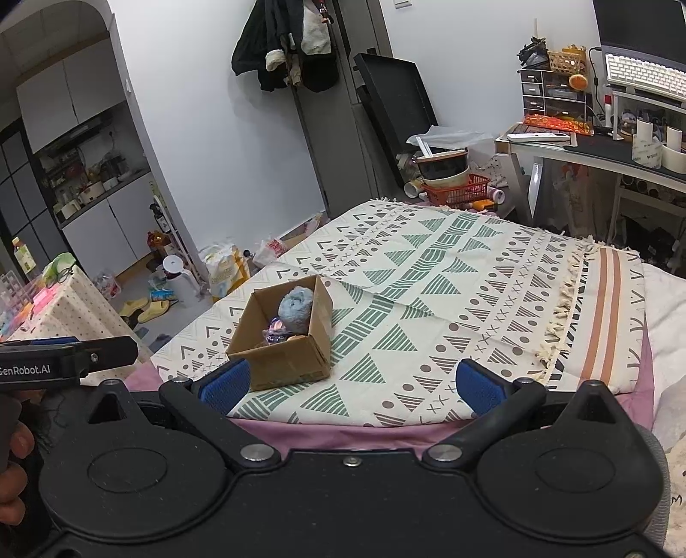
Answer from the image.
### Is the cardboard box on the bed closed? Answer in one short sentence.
No, its top is open.

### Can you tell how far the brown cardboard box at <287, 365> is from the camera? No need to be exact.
Approx. 502 millimeters

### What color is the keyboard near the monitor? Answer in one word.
White

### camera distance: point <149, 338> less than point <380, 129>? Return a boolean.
False

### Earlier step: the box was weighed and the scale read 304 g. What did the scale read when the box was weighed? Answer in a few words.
304 g

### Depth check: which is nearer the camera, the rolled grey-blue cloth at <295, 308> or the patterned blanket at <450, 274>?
The rolled grey-blue cloth

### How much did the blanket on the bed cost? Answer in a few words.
Can't tell from the photo.

